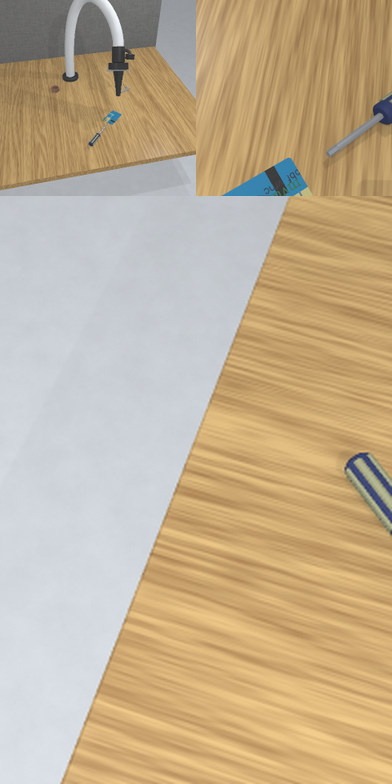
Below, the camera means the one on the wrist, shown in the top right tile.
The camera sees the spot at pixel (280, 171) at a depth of 29.3 centimeters.
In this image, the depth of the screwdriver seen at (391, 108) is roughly 33.1 centimeters.
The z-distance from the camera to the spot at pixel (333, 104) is 33.7 centimeters.
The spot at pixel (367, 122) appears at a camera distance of 32.6 centimeters.
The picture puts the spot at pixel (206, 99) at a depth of 29.2 centimeters.
